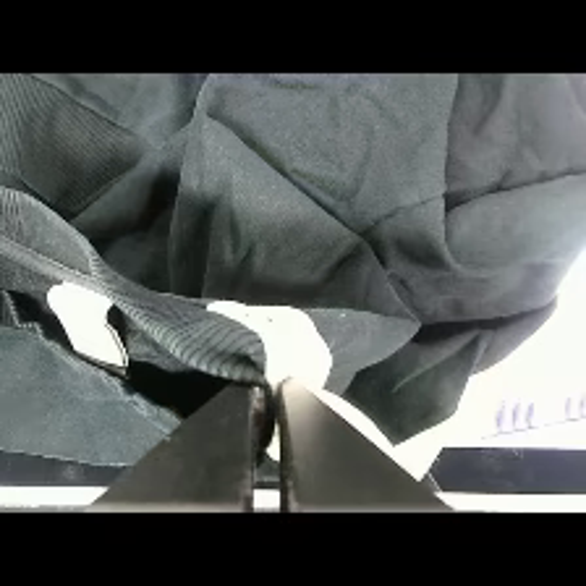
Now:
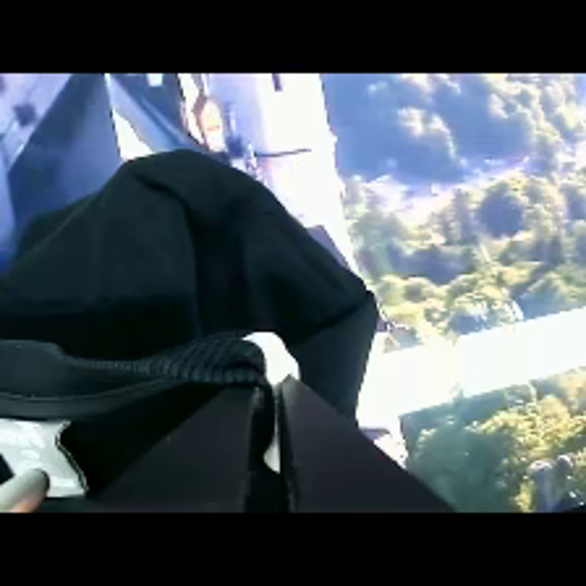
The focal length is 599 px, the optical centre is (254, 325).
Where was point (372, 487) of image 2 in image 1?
on the gripper
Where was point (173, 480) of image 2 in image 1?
on the gripper
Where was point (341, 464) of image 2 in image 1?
on the gripper
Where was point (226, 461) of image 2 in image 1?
on the gripper
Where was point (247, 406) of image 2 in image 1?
on the gripper
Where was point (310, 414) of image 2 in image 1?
on the gripper
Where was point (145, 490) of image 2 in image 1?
on the gripper
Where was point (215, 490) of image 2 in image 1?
on the gripper
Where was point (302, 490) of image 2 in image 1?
on the gripper
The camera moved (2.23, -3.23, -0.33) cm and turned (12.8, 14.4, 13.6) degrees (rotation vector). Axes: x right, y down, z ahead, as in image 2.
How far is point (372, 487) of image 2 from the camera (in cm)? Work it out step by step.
In image 1: it moves with the camera, so can't triangulate
Depth by eye ≈ 9.8 cm
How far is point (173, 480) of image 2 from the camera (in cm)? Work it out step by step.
In image 1: it moves with the camera, so can't triangulate
Depth by eye ≈ 10.1 cm
